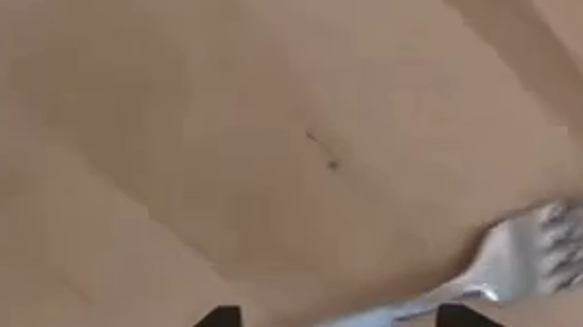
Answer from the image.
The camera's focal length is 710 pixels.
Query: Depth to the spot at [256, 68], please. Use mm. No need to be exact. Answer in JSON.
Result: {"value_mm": 148}
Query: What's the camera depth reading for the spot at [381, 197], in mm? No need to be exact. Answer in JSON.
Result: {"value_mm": 158}
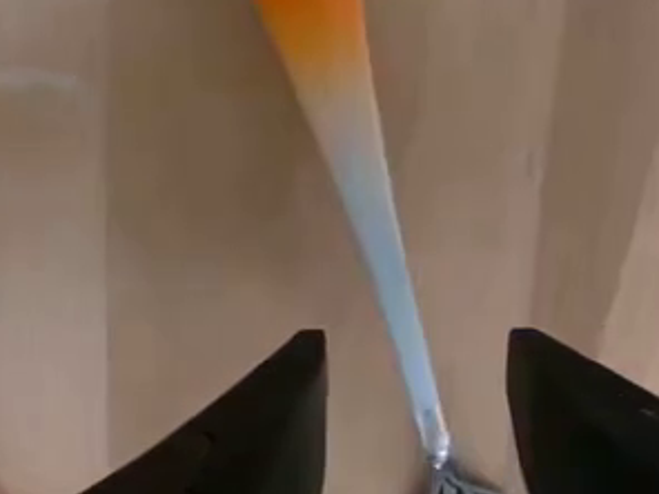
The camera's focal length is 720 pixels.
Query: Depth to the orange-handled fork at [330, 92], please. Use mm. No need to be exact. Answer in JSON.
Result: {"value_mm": 109}
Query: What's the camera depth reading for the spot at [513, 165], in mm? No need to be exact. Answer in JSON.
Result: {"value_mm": 122}
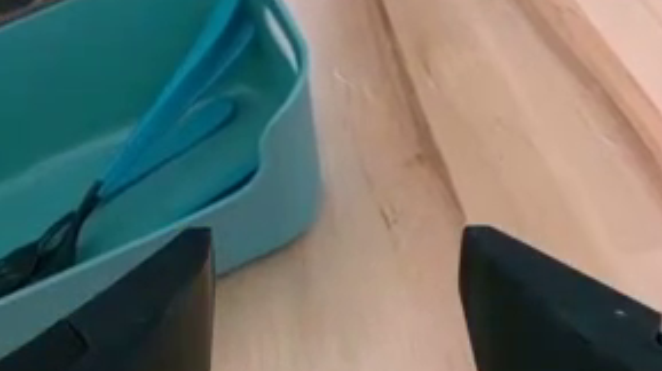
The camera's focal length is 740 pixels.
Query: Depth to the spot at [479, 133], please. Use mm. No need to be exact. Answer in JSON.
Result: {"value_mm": 338}
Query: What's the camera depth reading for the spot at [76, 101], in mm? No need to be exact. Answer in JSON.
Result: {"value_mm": 368}
